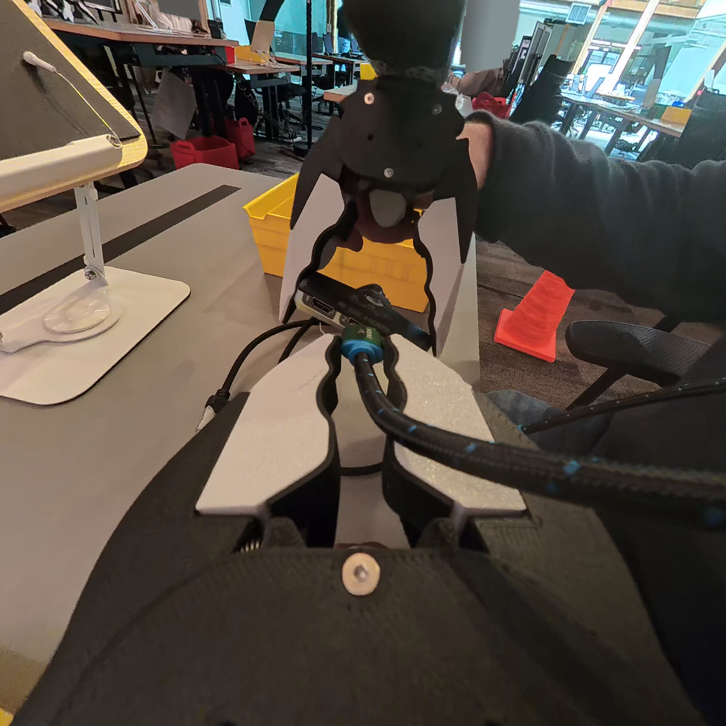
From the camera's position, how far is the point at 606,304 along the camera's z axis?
1974 millimetres

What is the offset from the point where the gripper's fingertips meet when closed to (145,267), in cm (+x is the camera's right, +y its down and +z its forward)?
(-33.5, -13.7, 32.7)

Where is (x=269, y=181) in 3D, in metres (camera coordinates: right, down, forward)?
(-0.242, -0.468, 0.786)

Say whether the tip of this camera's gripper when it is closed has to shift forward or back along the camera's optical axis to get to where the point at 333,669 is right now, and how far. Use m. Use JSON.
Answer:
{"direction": "back", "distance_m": 0.103}

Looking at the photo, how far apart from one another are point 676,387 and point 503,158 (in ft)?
0.748

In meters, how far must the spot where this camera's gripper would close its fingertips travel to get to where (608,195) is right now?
0.302

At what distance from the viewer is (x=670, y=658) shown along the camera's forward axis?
0.181 m

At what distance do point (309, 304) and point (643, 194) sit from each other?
0.331 m

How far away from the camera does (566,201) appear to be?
0.279 metres

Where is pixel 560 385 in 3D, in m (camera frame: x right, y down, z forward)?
(0.913, 0.102, 1.410)

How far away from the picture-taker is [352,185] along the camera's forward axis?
0.696 feet

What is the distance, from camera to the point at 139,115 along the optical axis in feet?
10.982

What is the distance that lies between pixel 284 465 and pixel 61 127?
426 mm

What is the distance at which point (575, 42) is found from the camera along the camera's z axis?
4779 millimetres

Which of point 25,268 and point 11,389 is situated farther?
point 25,268

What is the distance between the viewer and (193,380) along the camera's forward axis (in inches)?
13.19

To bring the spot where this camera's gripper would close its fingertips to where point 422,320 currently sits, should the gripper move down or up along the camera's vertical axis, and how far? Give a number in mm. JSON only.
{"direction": "up", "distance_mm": 53}

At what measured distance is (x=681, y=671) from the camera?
17.6cm

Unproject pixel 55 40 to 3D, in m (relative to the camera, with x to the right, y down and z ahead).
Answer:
(-0.320, -0.335, 0.317)

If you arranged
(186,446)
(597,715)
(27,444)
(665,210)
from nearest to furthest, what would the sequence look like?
(597,715), (186,446), (27,444), (665,210)

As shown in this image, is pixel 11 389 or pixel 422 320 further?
pixel 422 320

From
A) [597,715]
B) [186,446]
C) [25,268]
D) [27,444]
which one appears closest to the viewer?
[597,715]

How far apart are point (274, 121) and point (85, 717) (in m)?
4.599

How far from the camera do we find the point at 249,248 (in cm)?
54.5

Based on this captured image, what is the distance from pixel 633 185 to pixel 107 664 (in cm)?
42.8

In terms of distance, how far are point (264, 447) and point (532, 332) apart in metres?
1.649

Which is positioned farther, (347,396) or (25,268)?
(25,268)
